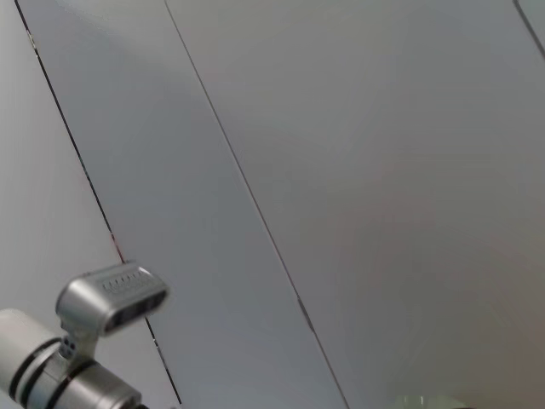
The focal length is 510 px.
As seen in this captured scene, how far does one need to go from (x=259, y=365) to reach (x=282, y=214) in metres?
0.257

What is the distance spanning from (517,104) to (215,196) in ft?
1.445

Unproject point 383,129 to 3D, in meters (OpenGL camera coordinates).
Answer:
(0.113, 0.081, -0.555)

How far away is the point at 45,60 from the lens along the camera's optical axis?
1.019m

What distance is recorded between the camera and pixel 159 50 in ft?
2.548

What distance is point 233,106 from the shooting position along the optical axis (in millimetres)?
699

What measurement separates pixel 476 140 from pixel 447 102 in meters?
0.046

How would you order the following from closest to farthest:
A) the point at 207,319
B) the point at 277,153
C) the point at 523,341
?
the point at 523,341 → the point at 277,153 → the point at 207,319

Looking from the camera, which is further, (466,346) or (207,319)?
(207,319)

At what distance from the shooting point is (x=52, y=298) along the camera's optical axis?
35.17 inches

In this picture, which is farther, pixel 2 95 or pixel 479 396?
pixel 2 95

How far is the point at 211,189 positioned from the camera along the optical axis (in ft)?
2.537

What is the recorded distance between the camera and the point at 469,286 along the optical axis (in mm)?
533

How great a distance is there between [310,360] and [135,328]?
0.400m

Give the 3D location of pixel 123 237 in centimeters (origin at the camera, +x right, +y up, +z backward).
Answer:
(-29.1, -6.0, -97.6)

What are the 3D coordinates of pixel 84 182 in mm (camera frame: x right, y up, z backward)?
(-374, 44, -1004)

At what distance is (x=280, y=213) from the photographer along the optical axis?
2.257ft

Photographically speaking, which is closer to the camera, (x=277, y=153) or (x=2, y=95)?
(x=277, y=153)

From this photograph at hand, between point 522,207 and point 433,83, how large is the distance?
0.476ft

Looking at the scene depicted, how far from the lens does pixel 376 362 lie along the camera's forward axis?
63.6cm

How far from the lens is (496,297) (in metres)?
0.517

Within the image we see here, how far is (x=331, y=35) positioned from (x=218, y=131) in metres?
0.232

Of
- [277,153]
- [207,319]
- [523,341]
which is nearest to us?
[523,341]
